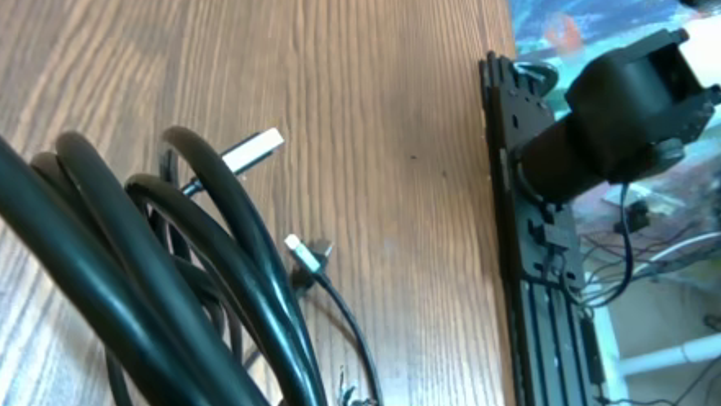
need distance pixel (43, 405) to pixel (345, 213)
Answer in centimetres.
22.8 cm.

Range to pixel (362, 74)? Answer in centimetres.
47.4 cm.

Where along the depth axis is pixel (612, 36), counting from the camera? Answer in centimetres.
102.3 cm.

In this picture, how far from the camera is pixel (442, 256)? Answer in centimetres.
42.6 cm.

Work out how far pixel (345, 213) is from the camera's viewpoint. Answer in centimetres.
39.9 cm.

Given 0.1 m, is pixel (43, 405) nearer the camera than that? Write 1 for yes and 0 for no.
0

